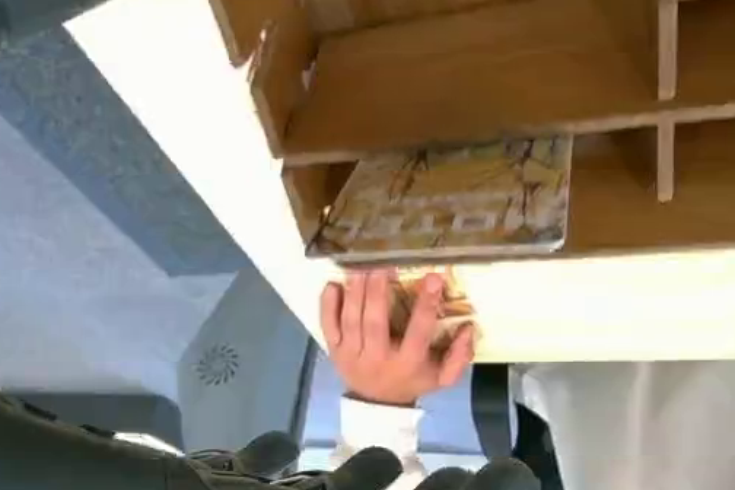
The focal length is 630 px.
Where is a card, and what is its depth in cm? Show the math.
Location: (449, 201)
Opposite edges: (323, 215), (568, 193)
Span in the image = √((568 - 323)² + (215 - 193)²) = 246 px
Physical span ≈ 5.6 cm
Distance from the camera = focal length · physical span / span in the image = 630 · 5.6 / 246 = 14.3 cm
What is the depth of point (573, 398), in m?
0.746
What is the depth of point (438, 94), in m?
0.173
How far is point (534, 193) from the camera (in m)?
0.139
